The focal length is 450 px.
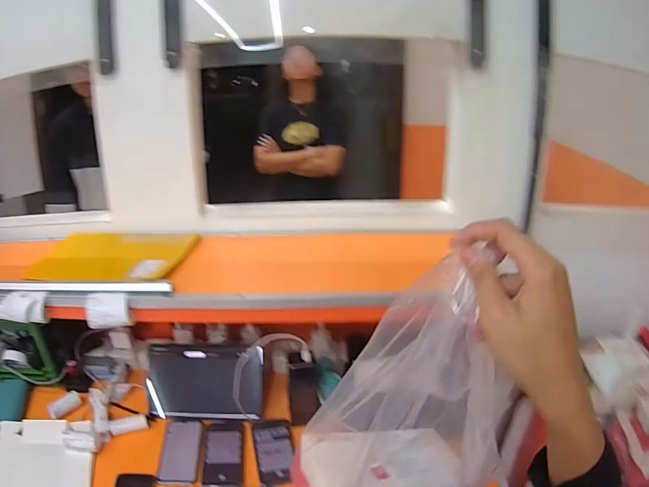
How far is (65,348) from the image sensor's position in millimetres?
903

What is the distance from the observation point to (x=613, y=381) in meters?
0.748

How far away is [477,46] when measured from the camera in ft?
2.878

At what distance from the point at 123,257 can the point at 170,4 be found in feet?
1.801

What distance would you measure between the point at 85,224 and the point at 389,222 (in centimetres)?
72.1

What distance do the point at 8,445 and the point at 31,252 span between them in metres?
0.432

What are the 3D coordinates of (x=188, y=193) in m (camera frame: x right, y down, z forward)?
(-0.297, -0.111, 0.946)

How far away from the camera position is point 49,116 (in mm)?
1289

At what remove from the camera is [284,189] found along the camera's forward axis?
90.13 inches

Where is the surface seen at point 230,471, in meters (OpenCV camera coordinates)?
(-0.173, 0.425, 0.743)

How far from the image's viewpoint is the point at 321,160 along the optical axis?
195.3cm

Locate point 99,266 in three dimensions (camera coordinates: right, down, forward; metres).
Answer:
(-0.445, 0.044, 0.805)

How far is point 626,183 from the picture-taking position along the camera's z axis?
4.272 feet

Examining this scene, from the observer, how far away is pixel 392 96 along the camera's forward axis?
98.48 inches

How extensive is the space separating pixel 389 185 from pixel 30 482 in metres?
2.409

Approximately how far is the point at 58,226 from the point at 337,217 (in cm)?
68.6

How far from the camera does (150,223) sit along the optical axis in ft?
3.117
